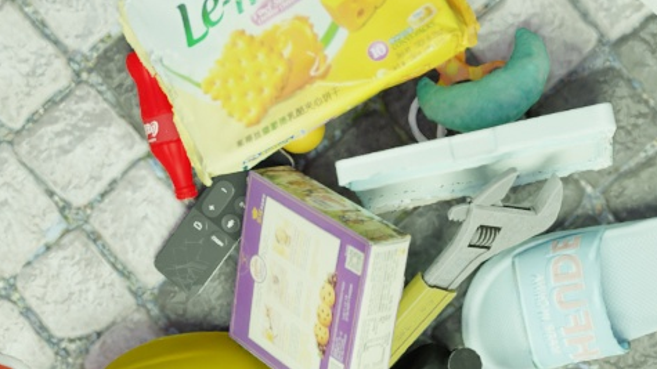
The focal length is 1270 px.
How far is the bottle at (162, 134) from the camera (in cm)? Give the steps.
Edges: (133, 50), (184, 200)
Physical span ~ 12.4 cm
Span in pixels = sqrt((184 - 133)**2 + (200 - 50)**2) = 158 px
Depth = focal length * physical span / span in pixels = 1270 * 12.4 / 158 = 99.7 cm
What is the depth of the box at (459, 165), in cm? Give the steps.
Edges: (339, 185), (616, 127)
Physical span ~ 20.8 cm
Span in pixels = sqrt((616 - 339)**2 + (185 - 127)**2) = 283 px
Depth = focal length * physical span / span in pixels = 1270 * 20.8 / 283 = 93.3 cm
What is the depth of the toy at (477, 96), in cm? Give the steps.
Edges: (425, 117), (548, 55)
Physical span ~ 10.3 cm
Span in pixels = sqrt((548 - 425)**2 + (117 - 55)**2) = 138 px
Depth = focal length * physical span / span in pixels = 1270 * 10.3 / 138 = 94.8 cm
